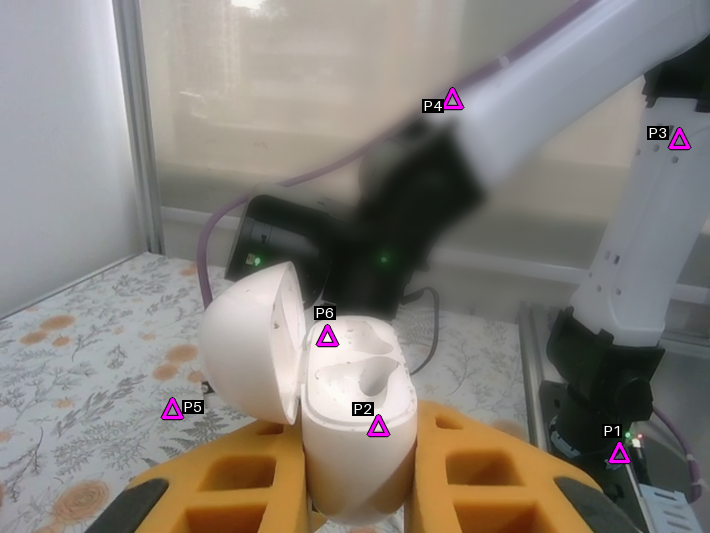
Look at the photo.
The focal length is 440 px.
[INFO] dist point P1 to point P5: 45.8cm
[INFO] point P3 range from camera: 30.5cm
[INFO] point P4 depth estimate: 29.5cm
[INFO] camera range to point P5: 47.1cm
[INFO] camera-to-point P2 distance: 6.8cm
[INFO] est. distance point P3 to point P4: 16.5cm
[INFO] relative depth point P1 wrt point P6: 32.9cm
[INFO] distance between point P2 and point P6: 2.7cm
